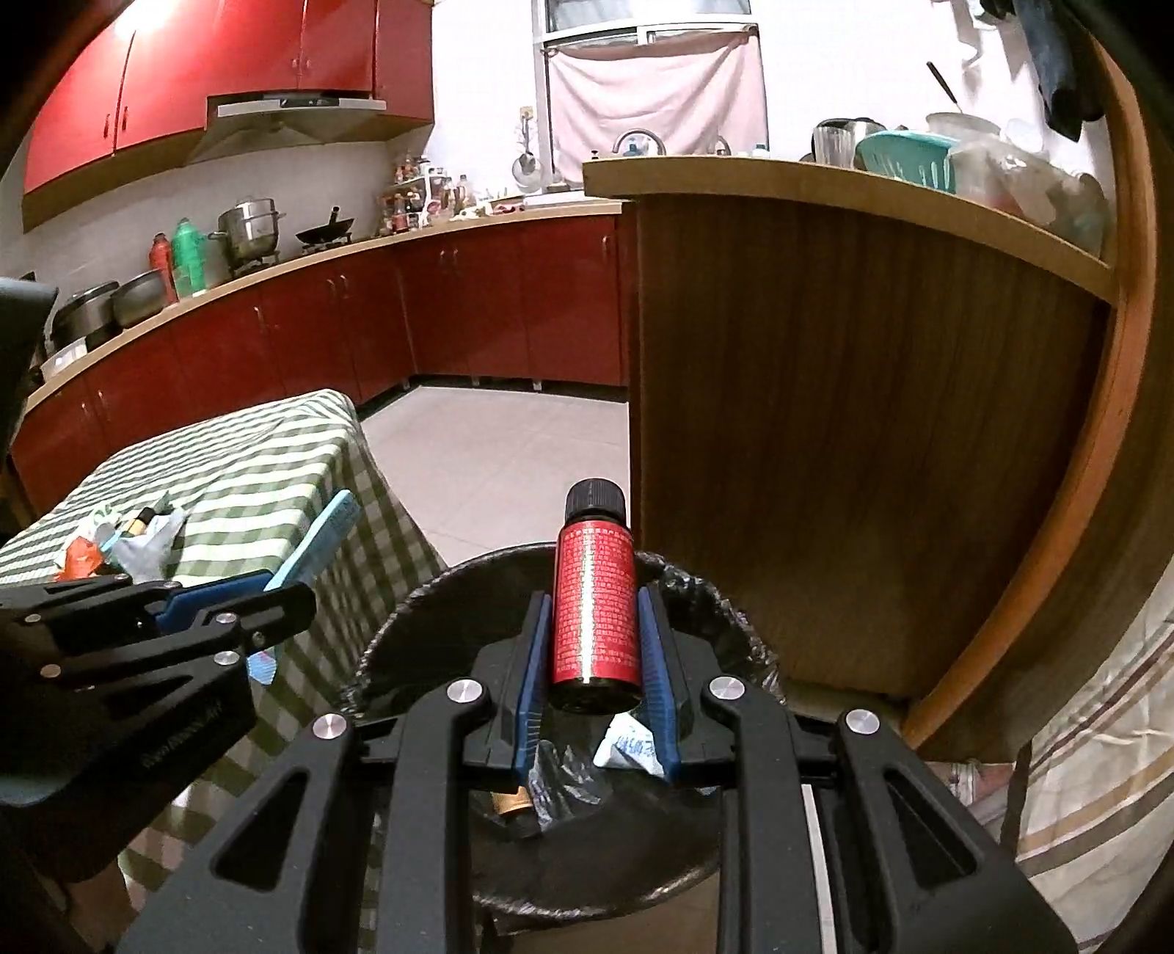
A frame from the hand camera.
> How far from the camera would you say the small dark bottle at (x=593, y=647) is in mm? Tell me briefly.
101 mm, roughly.
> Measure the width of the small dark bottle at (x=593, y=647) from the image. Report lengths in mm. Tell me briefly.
Maybe 21 mm.
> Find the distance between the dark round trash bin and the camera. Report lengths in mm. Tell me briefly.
Looks like 161 mm.
